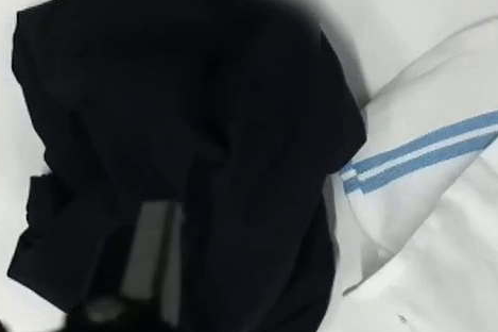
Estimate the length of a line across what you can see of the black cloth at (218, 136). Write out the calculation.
Real size ≈ 23.7 cm
Edges: (24, 94), (343, 164)
Size in the image = √((343 − 24)² + (164 − 94)²) = 327 px
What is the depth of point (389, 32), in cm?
55.4
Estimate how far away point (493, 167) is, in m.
0.542
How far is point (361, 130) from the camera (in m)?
0.536
